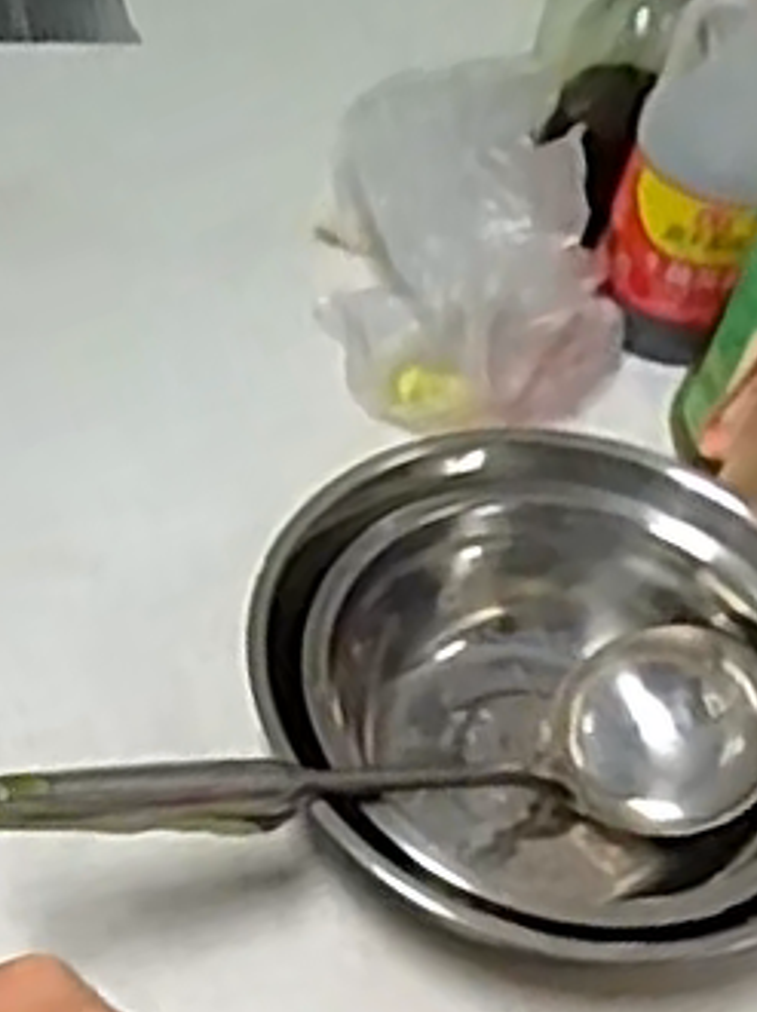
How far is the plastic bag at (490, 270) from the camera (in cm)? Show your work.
Edges: (471, 61), (471, 428)
Real span ≈ 18.1 cm
Apparent span = 428 − 61 = 367 px
Focal length ≈ 1770 px
Depth = focal length × real span / apparent span = 1770 × 18.1 / 367 = 87.3 cm
